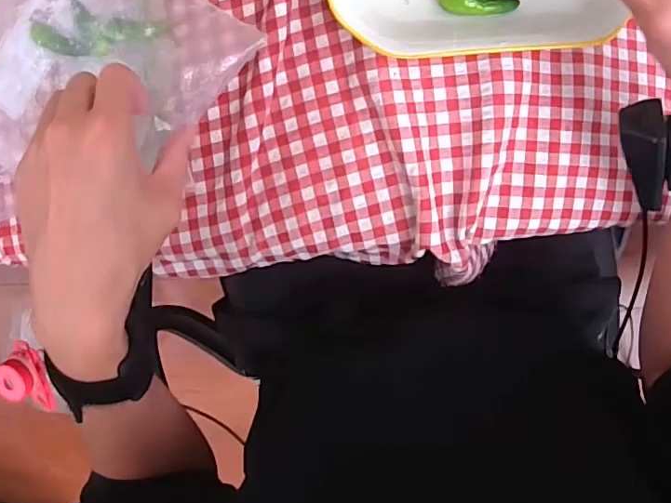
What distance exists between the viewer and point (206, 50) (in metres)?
0.343

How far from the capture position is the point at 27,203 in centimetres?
25.8

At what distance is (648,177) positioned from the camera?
0.974ft

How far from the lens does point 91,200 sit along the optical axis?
0.819 feet

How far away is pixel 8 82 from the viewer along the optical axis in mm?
341

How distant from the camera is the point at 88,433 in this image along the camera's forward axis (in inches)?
13.05

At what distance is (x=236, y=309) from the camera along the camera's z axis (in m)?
0.590

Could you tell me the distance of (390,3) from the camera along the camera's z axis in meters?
0.323

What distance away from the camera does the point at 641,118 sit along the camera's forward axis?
277 mm
